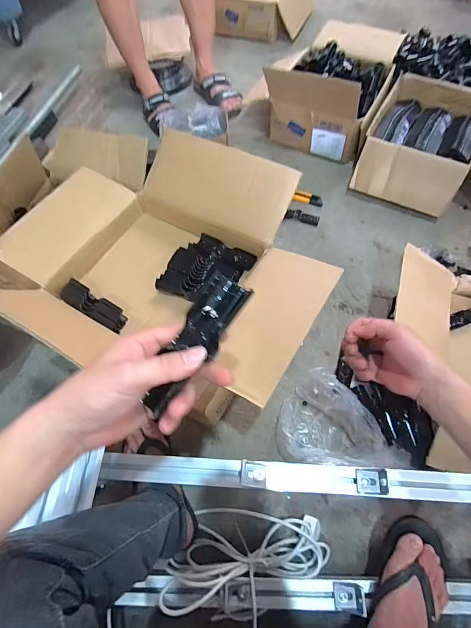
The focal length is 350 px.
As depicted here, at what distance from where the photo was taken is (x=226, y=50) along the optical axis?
1461 millimetres

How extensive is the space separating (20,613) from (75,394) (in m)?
0.161

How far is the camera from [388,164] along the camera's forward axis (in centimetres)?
95.2

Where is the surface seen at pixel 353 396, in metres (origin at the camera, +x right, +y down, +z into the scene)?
(0.239, 0.167, 0.706)

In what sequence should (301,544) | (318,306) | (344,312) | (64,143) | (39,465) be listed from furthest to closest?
1. (64,143)
2. (344,312)
3. (301,544)
4. (318,306)
5. (39,465)

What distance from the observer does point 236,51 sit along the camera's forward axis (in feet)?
4.720

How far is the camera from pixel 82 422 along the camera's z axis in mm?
252

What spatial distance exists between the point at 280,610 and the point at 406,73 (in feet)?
4.688

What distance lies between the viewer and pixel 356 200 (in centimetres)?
101.4

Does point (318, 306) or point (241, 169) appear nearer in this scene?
point (318, 306)

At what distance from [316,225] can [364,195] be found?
6.80 inches

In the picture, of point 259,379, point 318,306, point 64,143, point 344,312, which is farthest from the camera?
point 64,143

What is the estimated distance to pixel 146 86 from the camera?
118.9 cm

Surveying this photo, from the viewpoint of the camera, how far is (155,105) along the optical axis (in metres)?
1.199

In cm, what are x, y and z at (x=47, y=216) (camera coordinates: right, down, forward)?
(-35.1, -18.2, 65.3)

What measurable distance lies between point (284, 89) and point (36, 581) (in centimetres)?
115.9

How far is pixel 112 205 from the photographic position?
0.682m

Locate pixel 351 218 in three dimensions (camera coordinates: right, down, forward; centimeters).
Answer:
(33.1, -27.2, 99.1)

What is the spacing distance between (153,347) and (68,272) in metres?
0.422

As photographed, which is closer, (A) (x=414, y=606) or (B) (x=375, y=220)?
(A) (x=414, y=606)

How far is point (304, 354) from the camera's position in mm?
818

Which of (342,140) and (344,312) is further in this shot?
(342,140)

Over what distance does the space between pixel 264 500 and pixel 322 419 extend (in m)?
0.195
